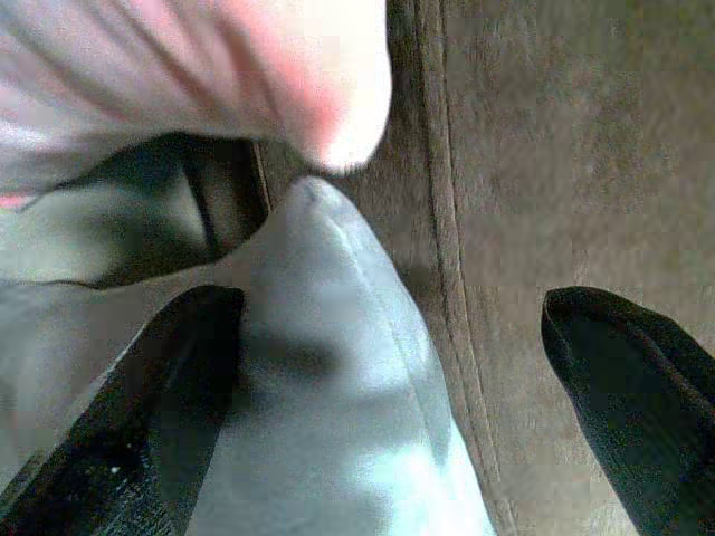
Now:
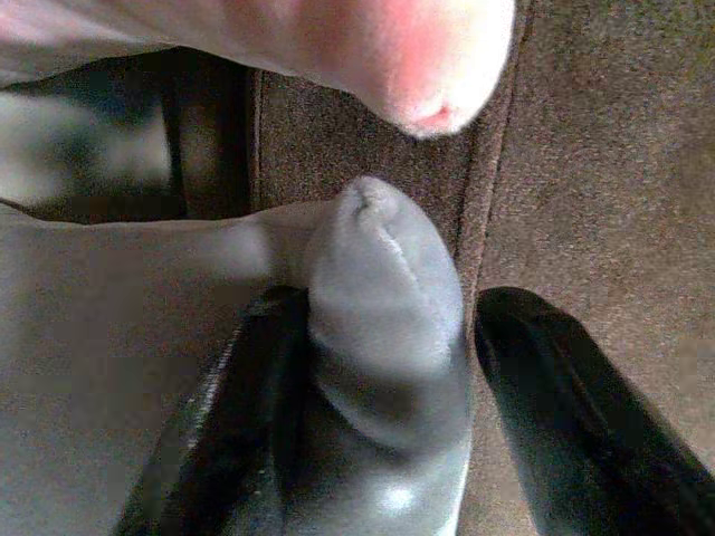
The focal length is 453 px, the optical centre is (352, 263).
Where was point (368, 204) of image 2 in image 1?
moved
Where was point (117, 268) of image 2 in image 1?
hidden
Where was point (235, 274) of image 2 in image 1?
moved
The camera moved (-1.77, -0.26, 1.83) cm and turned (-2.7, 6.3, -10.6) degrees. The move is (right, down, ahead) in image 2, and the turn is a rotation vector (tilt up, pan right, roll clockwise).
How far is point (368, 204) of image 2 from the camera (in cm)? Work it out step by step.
Same point in image 1: it moved, so can't triangulate
Depth: about 7.9 cm
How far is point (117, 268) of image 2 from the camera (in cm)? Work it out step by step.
Same point in image 1: hidden, so can't triangulate
Depth: about 11.7 cm
